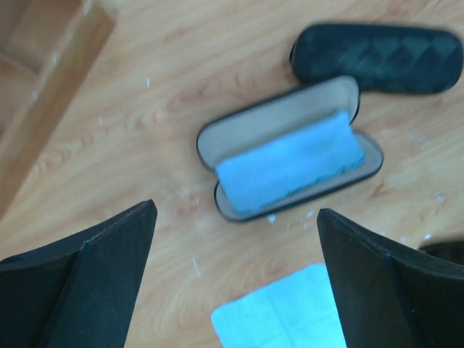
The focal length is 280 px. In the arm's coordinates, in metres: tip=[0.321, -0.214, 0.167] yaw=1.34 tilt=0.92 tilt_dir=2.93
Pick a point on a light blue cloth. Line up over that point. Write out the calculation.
Light blue cloth: at (257, 177)
Spot straight below the gripper: (240, 202)
Offset right in the image ≈ 0.016 m
Offset up in the image ≈ 0.024 m
Image right, in the arm's axes = (cos(yaw), sin(yaw)) = (cos(1.34), sin(1.34)) = (0.229, 0.973)
Image up, in the arm's axes = (-sin(yaw), cos(yaw)) = (-0.973, 0.229)
Move = offset right · image right + offset up · image up = 0.016 · (0.229, 0.973) + 0.024 · (-0.973, 0.229) = (-0.020, 0.021) m
Target = tip + move = (0.321, -0.214) + (-0.020, 0.021) = (0.301, -0.193) m
Distance to move = √((-0.020)² + 0.021²) = 0.029 m
Lined up to begin with (within 0.02 m)? 0.029 ≥ 0.02, so no
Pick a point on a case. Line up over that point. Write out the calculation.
Case: at (388, 58)
Spot straight below the gripper: (240, 202)
Offset right in the image ≈ 0.134 m
Offset up in the image ≈ 0.134 m
Image right, in the arm's axes = (cos(yaw), sin(yaw)) = (cos(1.34), sin(1.34)) = (0.229, 0.973)
Image up, in the arm's axes = (-sin(yaw), cos(yaw)) = (-0.973, 0.229)
Move = offset right · image right + offset up · image up = 0.134 · (0.229, 0.973) + 0.134 · (-0.973, 0.229) = (-0.100, 0.161) m
Target = tip + move = (0.321, -0.214) + (-0.100, 0.161) = (0.221, -0.053) m
Distance to move = √((-0.100)² + 0.161²) = 0.190 m
Lined up to begin with (within 0.02 m)? 0.190 ≥ 0.02, so no
